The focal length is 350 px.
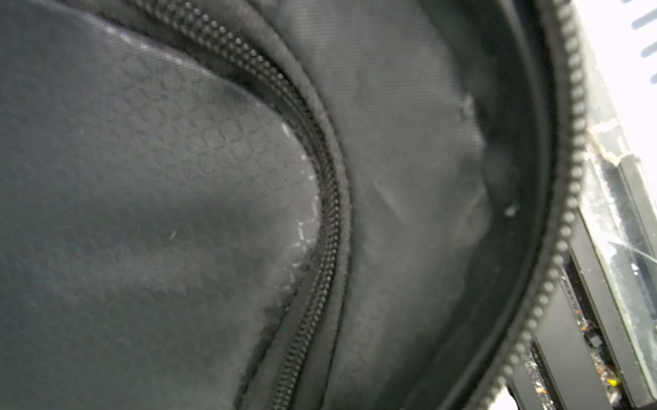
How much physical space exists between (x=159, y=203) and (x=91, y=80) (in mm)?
27

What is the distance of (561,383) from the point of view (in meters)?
0.153

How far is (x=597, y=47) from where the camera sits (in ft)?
0.463

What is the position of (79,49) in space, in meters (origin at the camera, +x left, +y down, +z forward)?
(0.051, -0.030, 0.082)

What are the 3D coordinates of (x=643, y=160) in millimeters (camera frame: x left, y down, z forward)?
(-132, -17, 140)

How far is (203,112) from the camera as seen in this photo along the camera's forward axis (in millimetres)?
80

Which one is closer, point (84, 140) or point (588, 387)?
point (84, 140)

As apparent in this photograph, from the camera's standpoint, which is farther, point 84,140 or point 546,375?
point 546,375

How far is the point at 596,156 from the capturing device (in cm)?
14.4

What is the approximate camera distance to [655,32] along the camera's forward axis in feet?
0.447

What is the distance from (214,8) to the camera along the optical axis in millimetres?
73

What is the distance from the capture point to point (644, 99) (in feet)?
0.454

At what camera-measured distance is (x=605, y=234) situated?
0.145 metres

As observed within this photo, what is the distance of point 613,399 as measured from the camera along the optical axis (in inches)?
5.84

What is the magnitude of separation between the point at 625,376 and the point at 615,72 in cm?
12.7

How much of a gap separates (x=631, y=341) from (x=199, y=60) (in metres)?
0.197

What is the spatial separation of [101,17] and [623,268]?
197mm

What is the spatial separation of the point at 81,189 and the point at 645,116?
196 mm

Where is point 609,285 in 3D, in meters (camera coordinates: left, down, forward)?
(-0.127, 0.034, 0.145)

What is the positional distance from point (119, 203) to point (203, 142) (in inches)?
0.96

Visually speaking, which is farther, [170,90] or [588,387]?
[588,387]
